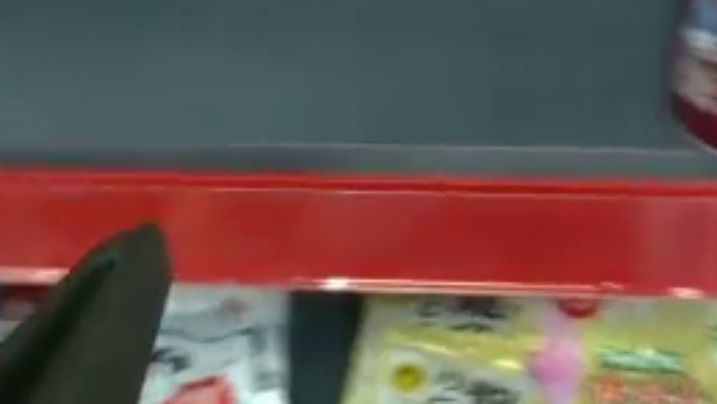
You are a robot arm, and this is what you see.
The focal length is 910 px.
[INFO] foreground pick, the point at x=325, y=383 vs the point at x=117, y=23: point at x=117, y=23
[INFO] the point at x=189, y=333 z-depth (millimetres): 719
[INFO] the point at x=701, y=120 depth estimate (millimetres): 266
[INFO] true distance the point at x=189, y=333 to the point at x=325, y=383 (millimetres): 114
